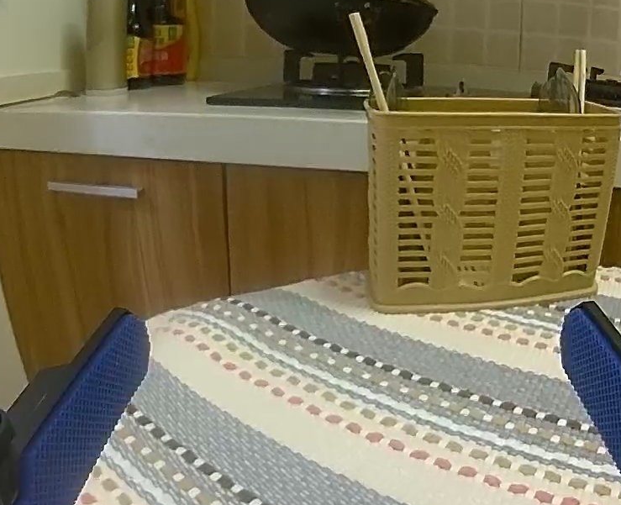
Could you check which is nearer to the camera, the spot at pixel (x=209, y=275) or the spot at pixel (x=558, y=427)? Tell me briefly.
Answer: It's the spot at pixel (x=558, y=427).
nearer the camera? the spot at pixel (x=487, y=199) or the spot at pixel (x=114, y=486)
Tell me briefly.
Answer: The spot at pixel (x=114, y=486) is in front.
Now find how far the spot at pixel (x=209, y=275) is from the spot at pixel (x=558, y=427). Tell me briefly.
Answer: Roughly 44.9cm in a straight line.
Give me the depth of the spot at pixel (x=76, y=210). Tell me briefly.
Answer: Estimated at 62.0cm.
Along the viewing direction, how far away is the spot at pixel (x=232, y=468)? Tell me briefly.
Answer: Close to 23.9cm.
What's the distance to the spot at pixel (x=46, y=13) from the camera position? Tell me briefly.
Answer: Depth: 71.0cm.
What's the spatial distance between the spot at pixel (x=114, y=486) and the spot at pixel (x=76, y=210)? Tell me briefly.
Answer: Somewhere around 47.7cm.
